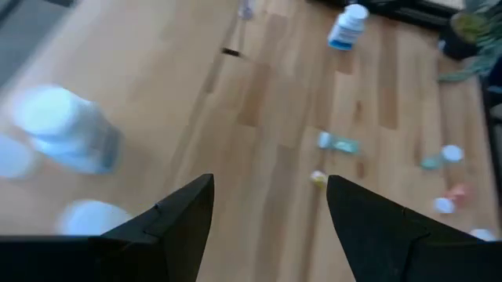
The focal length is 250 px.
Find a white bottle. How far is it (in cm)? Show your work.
Pixel: (347, 28)
Edge pixels: (336, 21), (361, 33)
Size in the image = √((361 - 336)² + (33 - 21)²) = 28 px
True size ≈ 5.4 cm
Distance = focal length × true size / size in the image = 250 × 5.4 / 28 = 48.2 cm
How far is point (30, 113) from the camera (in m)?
0.175
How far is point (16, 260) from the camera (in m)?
0.034
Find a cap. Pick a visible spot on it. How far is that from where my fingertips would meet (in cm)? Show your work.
Where the fingertips would meet: pixel (276, 187), depth ≈ 11.0 cm
Cap: pixel (452, 153), depth ≈ 40.6 cm
Ahead = object depth - fingertip depth = 40.6 - 11.0 = 29.6 cm
Right of the fingertips ≈ 31.2 cm
Down from the fingertips ≈ -0.3 cm
Straight-line distance = √(ahead² + right² + down²) = √(29.6² + 31.2² + (-0.3)²) = 43.0 cm
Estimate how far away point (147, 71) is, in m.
0.296
